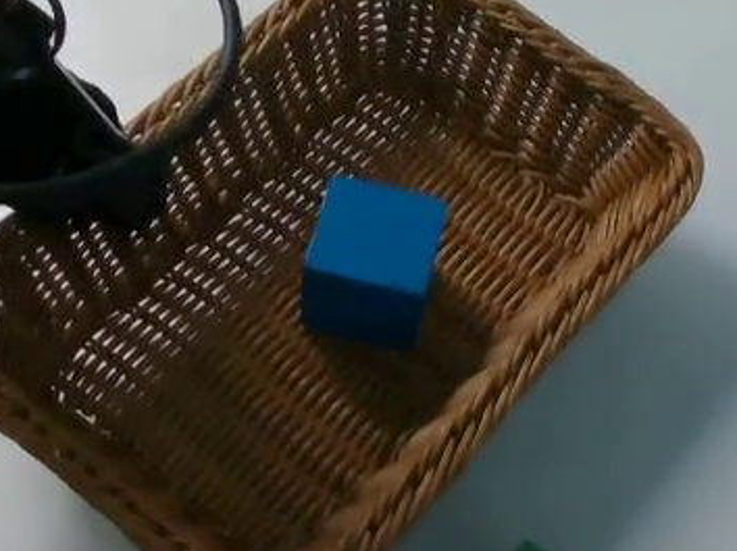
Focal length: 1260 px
What depth would a depth sensor at the camera report for the blue cube in centimeters? Roughly is fine.
Answer:
approximately 53cm
Compute the depth of the basket in camera coordinates. (in centimeters) Roughly is fine.
Answer:
approximately 54cm
How wide is the blue cube where the fingers would close on it in centimeters? Roughly is fine.
Answer:
approximately 5cm
